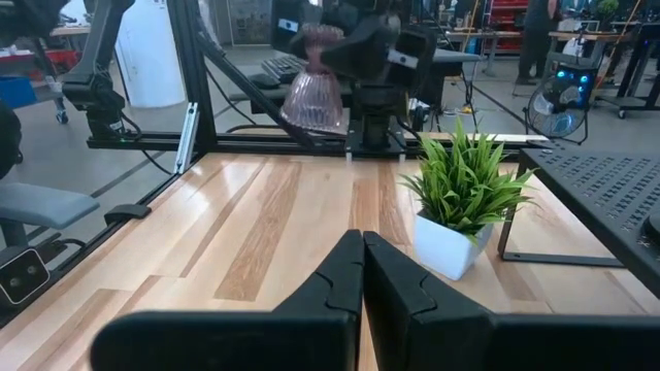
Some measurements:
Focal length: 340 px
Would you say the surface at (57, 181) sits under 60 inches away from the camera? no
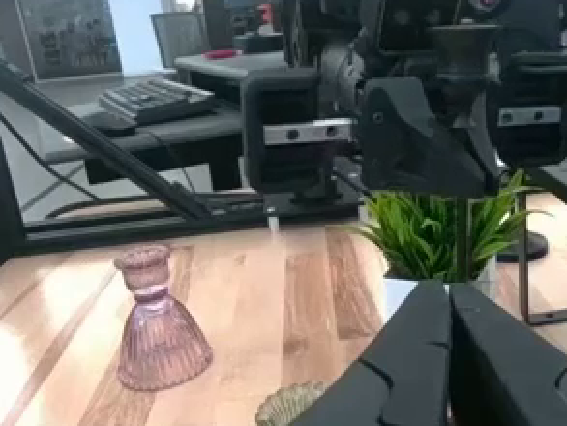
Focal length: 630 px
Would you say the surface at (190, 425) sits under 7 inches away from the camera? no
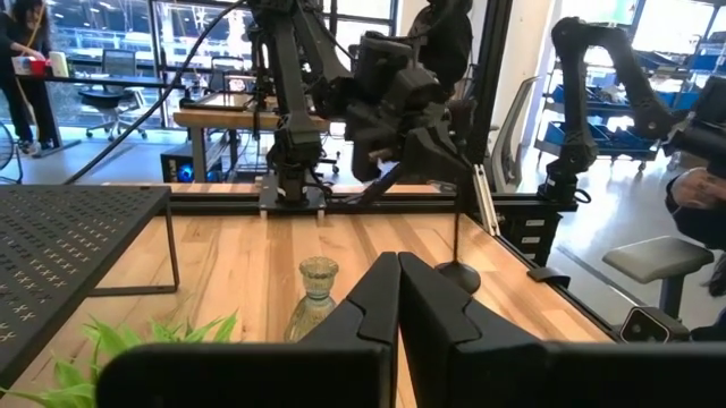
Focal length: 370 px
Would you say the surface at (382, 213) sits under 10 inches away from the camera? no
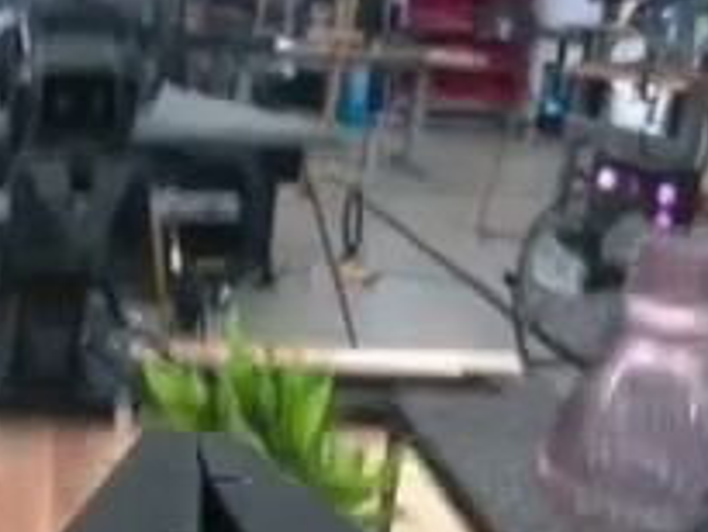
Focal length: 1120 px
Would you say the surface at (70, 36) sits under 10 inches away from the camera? no
